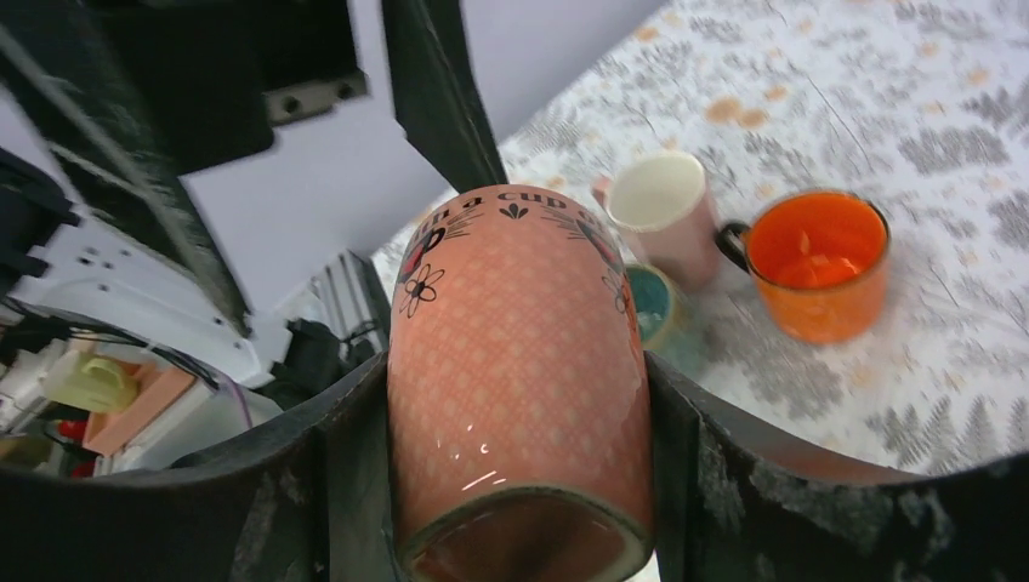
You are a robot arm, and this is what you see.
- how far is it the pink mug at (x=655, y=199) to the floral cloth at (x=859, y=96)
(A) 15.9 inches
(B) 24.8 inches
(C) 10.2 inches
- (C)
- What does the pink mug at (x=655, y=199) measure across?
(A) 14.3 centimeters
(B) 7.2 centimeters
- (B)
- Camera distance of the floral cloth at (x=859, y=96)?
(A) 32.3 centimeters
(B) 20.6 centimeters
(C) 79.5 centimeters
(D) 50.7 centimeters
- (D)
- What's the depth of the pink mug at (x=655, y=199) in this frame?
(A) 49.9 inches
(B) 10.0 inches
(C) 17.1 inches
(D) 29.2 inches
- (C)
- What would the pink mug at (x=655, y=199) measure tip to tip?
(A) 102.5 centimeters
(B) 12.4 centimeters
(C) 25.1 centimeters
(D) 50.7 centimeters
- (B)
